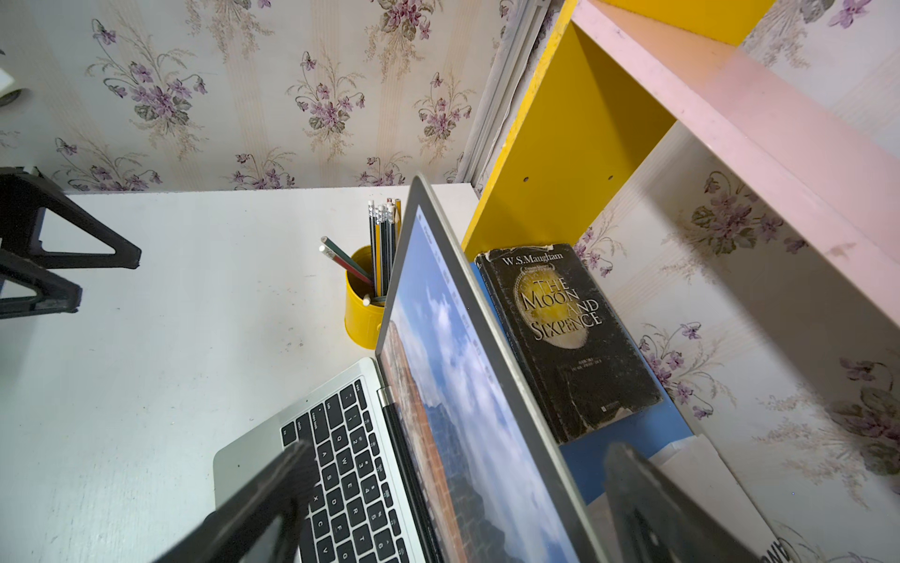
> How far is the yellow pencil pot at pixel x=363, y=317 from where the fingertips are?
32.5 centimeters
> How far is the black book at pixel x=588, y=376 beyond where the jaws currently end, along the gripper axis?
20.4 centimeters
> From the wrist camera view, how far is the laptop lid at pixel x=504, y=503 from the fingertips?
6.7 centimeters
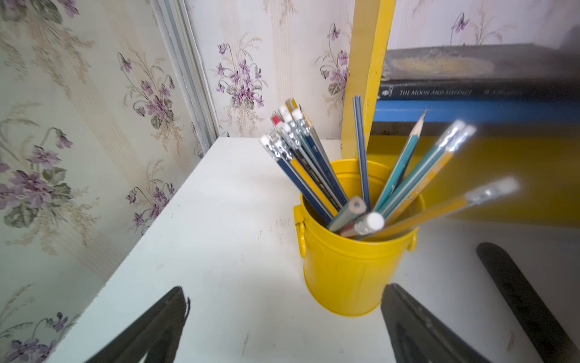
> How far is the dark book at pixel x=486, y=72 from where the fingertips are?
29.4 centimeters
